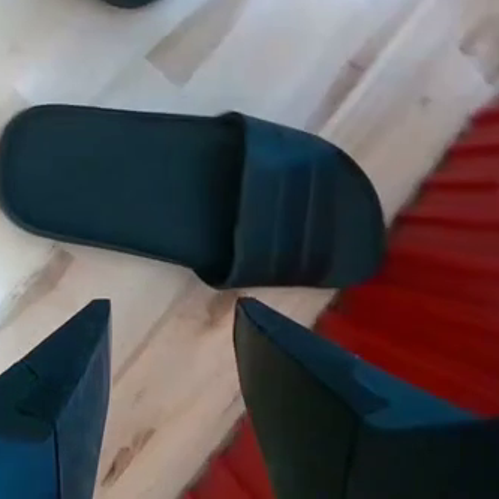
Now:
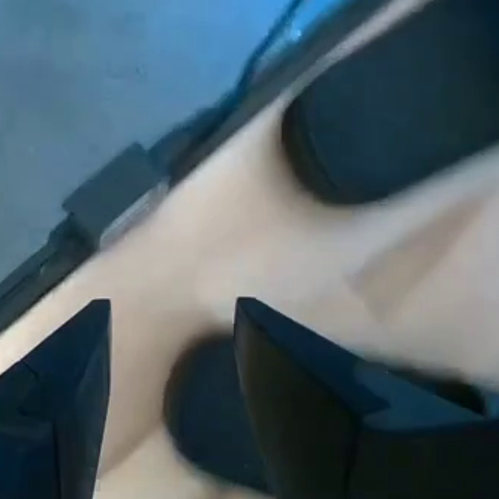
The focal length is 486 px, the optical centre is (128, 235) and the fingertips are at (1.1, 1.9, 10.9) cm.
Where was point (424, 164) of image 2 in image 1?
out of view
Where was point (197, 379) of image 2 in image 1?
[17, 154]
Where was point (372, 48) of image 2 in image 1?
out of view
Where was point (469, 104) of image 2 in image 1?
out of view
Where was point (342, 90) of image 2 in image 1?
out of view
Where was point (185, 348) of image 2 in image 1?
[9, 135]
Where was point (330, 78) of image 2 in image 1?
out of view
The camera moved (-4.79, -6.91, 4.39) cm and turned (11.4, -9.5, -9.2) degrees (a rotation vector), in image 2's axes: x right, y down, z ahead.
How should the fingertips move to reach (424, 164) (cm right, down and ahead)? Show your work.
In image 1: out of view, so can't triangulate
Depth by eye ≈ 26.8 cm
Right of the camera ≈ 16.5 cm
Down from the camera ≈ -4.0 cm
From the fingertips = (right, down, depth) − fingertips = (16.5, -4.0, 26.8) − (1.1, 1.9, 10.9) = (15.4, -5.9, 15.9) cm
Between the fingers? no
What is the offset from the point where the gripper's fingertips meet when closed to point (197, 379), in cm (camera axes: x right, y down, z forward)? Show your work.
In image 1: (17, 154)
Lens distortion: small
With the camera's turn undone = (17, 154) rotated by (-11.4, 9.5, 9.2) degrees = (107, 242)
Shift in y = 242 − 379 = -137 px
Pixels from centre = 242 − 235 = 7 px
Depth = (focal length × move down − pixels from centre × move ahead) ÷ shift = (486 × (-6.91) − 7 × 4.39) ÷ (-137) = (-3358.26 − 30.73) ÷ (-137) = -3388.99 ÷ (-137) = 24.7 cm
Right of the camera = (x − centre x) × depth ÷ focal length = (197 − 128) × 24.7 ÷ 486 = 3.5 cm
Down from the camera = (y − centre y) × depth ÷ focal length = (379 − 235) × 24.7 ÷ 486 = 7.3 cm
From the fingertips = (right, down, depth) − fingertips = (3.5, 7.3, 24.7) − (1.1, 1.9, 10.9) = (2.4, 5.4, 13.8) cm
Between the fingers? no
